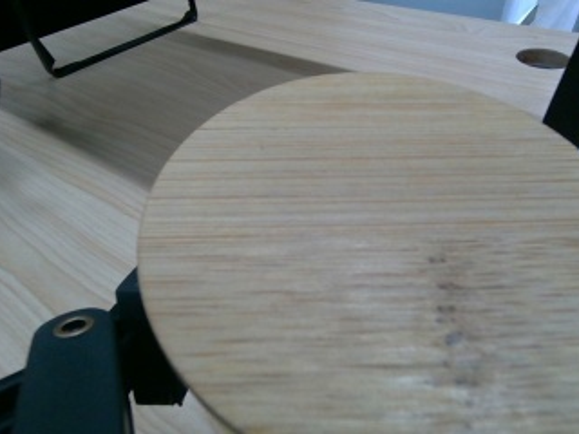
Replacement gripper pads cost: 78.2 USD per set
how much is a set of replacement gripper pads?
A set costs 78.2 USD.
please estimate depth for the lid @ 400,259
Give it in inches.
2.5
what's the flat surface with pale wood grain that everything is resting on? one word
Table
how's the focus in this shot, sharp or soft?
Soft and slightly blurry
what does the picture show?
A close view of a round, pale wooden disc above a light wood-grain tabletop, with black gripper parts at the lower left.
